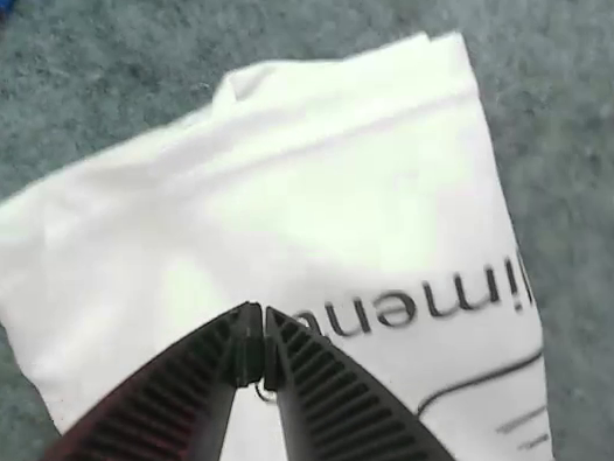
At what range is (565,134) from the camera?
0.566ft

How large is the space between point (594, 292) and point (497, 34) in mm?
96

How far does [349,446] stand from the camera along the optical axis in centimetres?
8.7

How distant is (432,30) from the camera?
0.160m

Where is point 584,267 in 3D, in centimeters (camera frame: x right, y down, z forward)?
(9.6, 1.3, 18.5)

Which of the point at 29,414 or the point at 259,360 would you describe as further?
the point at 29,414

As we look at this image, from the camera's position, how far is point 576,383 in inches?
7.76

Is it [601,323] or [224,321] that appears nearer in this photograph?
[224,321]

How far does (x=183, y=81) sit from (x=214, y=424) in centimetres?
10.1

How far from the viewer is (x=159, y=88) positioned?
0.512ft

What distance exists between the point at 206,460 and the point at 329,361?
3.1 cm

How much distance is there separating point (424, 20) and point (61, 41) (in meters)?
0.106

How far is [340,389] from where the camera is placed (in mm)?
101

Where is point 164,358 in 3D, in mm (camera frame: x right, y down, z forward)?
(-29, 26, 106)

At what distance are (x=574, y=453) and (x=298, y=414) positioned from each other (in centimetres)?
16.0

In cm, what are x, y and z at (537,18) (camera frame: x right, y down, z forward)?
(7.0, -6.5, 16.2)

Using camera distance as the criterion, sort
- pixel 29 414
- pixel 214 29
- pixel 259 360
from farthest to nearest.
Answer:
pixel 29 414, pixel 214 29, pixel 259 360

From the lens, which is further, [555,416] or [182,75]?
[555,416]

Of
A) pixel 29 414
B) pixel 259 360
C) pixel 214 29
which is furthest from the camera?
pixel 29 414

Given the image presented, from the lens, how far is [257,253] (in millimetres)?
158

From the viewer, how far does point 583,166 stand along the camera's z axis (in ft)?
0.577

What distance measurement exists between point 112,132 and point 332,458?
11.6 cm

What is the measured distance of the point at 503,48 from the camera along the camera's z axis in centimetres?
16.3
